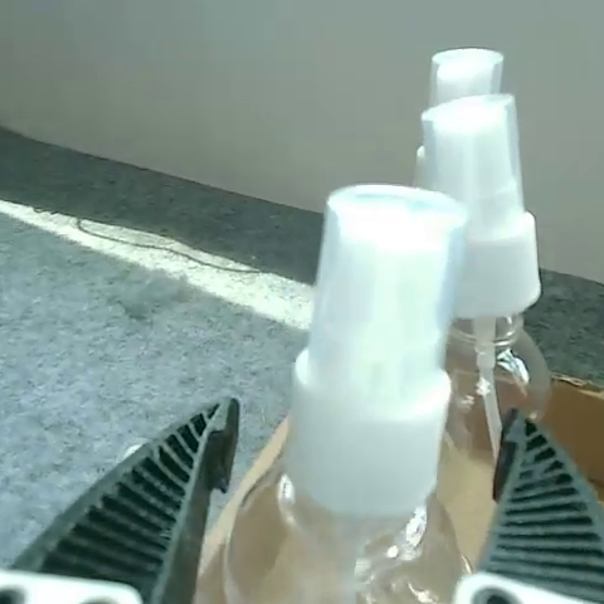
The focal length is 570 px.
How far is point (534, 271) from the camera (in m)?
0.117
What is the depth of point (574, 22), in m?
0.298
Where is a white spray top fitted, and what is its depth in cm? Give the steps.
Pixel: (469, 132)
Edge pixels: (465, 99), (500, 316)
Size in pixels = √((500 − 465)² + (316 − 99)²) = 220 px
Physical size ≈ 4.4 cm
Depth = focal length × physical size / size in pixels = 570 × 4.4 / 220 = 11.4 cm
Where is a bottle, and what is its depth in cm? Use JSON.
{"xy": [497, 370], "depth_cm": 12.8}
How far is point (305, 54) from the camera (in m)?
0.383
